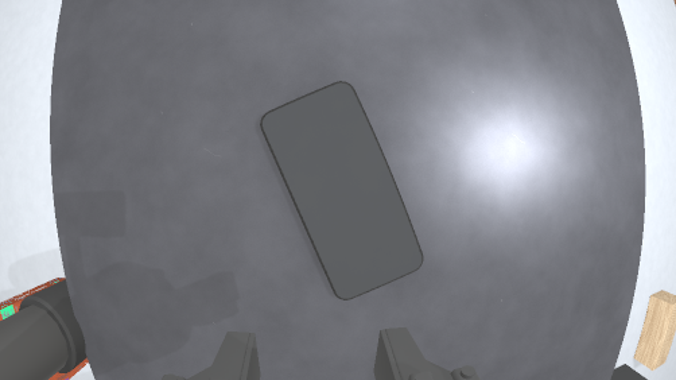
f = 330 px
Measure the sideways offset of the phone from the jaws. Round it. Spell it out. two centimetres right
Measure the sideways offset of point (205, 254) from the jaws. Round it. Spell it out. eight centimetres left
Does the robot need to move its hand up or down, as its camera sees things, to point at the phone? up
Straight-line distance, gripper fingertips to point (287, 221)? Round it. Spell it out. thirteen centimetres
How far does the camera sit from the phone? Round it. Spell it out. twenty-two centimetres
